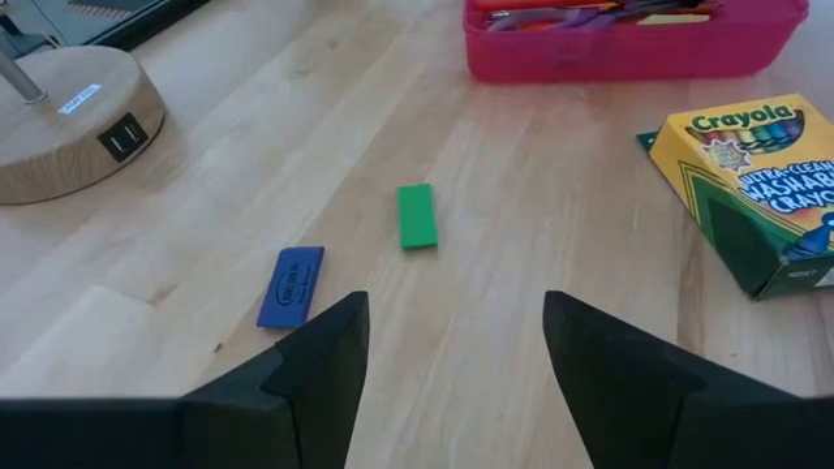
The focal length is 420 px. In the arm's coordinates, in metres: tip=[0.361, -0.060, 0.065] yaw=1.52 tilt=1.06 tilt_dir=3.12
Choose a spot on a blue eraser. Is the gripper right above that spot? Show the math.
Blue eraser: pixel (291, 285)
Where the gripper would land: (457, 409)
Error right in the picture ≈ -0.077 m
Error up in the picture ≈ 0.059 m
Picture right, in the arm's axes = (cos(yaw), sin(yaw)) = (cos(1.52), sin(1.52)) = (0.051, 0.999)
Picture up, in the arm's axes = (-sin(yaw), cos(yaw)) = (-0.999, 0.051)
Move = error right × picture right + error up × picture up = -0.077 × (0.051, 0.999) + 0.059 × (-0.999, 0.051) = (-0.063, -0.074) m
Goal = tip + move = (0.361, -0.060) + (-0.063, -0.074) = (0.298, -0.134) m
Length of the move = √((-0.063)² + (-0.074)²) = 0.097 m
Lined up (within 0.02 m)? 0.097 ≥ 0.02, so no
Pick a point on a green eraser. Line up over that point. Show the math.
Green eraser: pixel (417, 214)
Where the gripper would land: (457, 409)
Error right in the picture ≈ -0.016 m
Error up in the picture ≈ 0.100 m
Picture right, in the arm's axes = (cos(yaw), sin(yaw)) = (cos(1.52), sin(1.52)) = (0.051, 0.999)
Picture up, in the arm's axes = (-sin(yaw), cos(yaw)) = (-0.999, 0.051)
Move = error right × picture right + error up × picture up = -0.016 × (0.051, 0.999) + 0.100 × (-0.999, 0.051) = (-0.101, -0.011) m
Goal = tip + move = (0.361, -0.060) + (-0.101, -0.011) = (0.260, -0.071) m
Length of the move = √((-0.101)² + (-0.011)²) = 0.102 m
Lined up already (within 0.02 m)? 0.102 ≥ 0.02, so no
